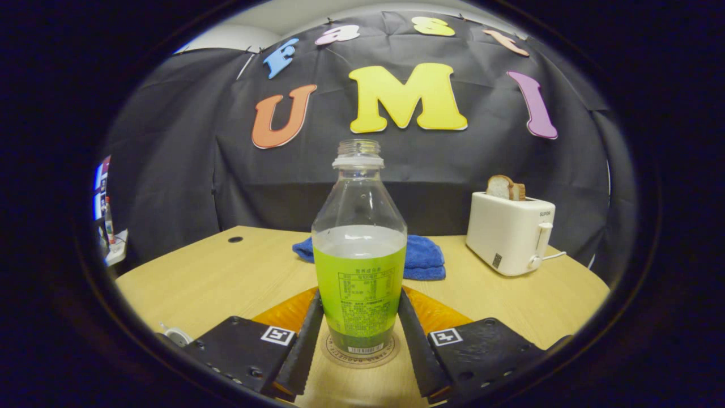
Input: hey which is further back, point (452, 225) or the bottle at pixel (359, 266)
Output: I'd go with point (452, 225).
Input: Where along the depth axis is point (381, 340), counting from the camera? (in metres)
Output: Maybe 0.108 m.
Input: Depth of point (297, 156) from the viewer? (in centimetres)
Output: 59.2 cm from the camera.
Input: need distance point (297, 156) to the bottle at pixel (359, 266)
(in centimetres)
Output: About 60.4 cm.
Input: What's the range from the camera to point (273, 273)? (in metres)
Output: Close to 0.320 m.
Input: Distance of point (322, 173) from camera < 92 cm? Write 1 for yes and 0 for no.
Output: 1
